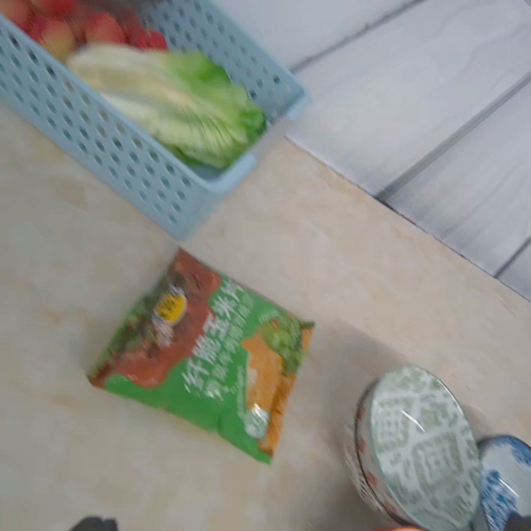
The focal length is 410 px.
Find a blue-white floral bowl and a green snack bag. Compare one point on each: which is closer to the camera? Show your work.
Blue-white floral bowl: at (516, 480), depth ~ 38.3 cm
Green snack bag: at (203, 353), depth ~ 29.5 cm
Compare the depths: 29.5 < 38.3
Closer: green snack bag
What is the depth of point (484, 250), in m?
0.638
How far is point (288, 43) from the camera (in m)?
0.449
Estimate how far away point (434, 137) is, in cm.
51.9
